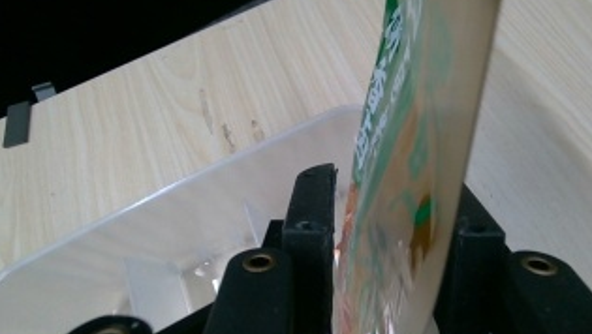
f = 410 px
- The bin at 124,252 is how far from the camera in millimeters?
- about 258 mm
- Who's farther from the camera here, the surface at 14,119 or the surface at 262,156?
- the surface at 14,119
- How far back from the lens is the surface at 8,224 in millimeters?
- about 354 mm
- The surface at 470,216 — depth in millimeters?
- about 77 mm
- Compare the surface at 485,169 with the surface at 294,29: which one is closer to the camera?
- the surface at 485,169
